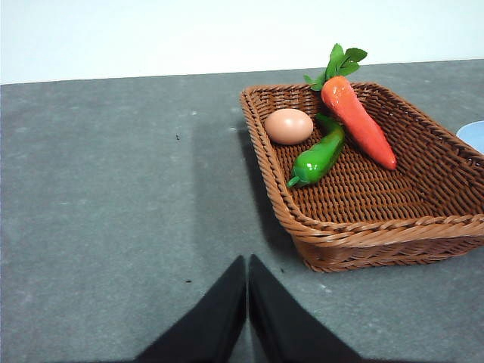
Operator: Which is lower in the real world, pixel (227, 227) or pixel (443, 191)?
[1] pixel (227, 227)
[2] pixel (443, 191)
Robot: 1
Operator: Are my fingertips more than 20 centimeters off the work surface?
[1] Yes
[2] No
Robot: 2
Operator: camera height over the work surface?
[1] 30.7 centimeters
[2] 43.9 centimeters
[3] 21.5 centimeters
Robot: 3
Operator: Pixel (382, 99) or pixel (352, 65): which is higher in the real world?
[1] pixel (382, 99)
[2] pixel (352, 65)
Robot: 2
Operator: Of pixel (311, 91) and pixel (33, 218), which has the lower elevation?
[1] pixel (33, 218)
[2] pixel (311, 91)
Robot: 1
